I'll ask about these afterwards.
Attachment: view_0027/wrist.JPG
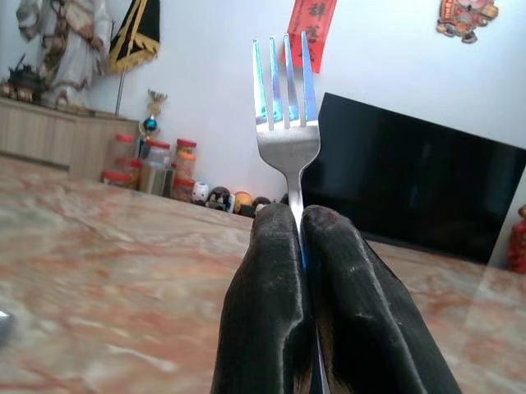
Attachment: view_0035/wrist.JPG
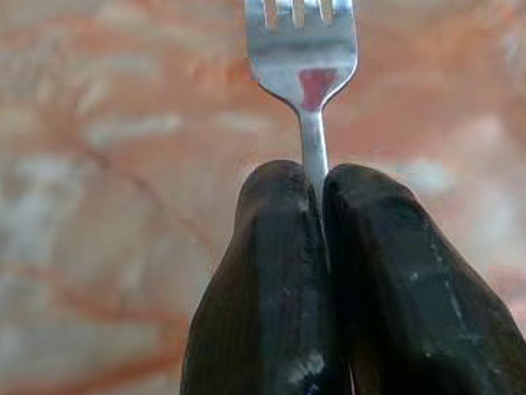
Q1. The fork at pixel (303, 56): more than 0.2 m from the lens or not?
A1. no

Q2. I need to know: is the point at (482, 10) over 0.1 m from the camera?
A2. yes

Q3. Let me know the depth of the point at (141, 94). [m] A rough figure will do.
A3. 0.22 m

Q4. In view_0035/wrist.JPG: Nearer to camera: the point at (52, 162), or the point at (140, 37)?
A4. the point at (52, 162)

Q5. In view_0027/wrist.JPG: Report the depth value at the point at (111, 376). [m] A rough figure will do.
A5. 0.30 m

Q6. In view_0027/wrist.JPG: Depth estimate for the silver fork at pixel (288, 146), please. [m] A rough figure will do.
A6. 0.12 m

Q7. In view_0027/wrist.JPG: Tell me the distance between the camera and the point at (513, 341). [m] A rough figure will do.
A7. 0.58 m

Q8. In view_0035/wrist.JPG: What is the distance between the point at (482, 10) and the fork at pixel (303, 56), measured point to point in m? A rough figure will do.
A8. 0.17 m

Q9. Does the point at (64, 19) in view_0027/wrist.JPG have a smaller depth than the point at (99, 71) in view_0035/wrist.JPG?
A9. no

